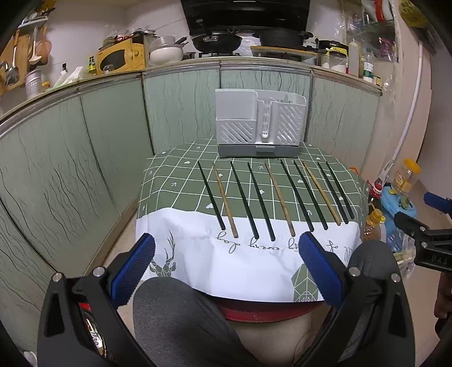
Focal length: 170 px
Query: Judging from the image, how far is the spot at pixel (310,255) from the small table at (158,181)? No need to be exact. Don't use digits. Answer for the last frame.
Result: Thirty-seven centimetres.
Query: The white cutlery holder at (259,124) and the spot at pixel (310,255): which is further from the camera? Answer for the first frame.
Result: The white cutlery holder at (259,124).
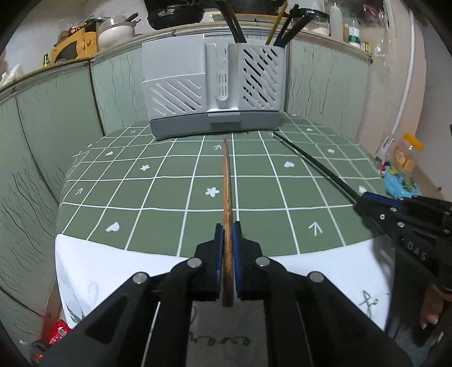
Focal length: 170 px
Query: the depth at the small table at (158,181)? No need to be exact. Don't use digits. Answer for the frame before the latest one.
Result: Thirty-nine centimetres.
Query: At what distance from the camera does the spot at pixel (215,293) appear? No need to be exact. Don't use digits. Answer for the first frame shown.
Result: Twenty-one centimetres.
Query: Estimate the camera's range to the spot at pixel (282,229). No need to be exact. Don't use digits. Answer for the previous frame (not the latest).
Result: Twenty-eight centimetres.
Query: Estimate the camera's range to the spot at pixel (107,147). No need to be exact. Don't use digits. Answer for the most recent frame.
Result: Twenty-eight centimetres.
